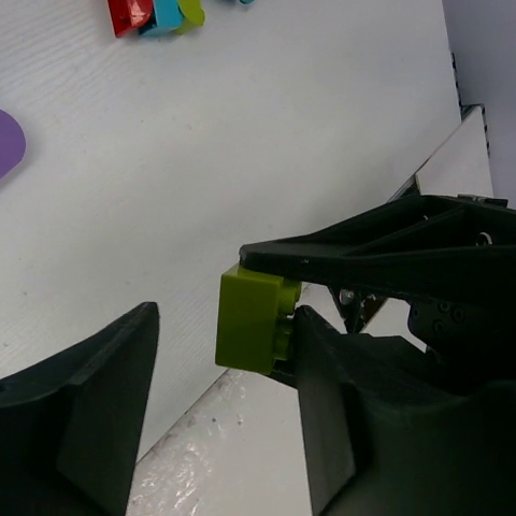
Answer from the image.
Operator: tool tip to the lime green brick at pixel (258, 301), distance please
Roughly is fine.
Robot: 2 cm
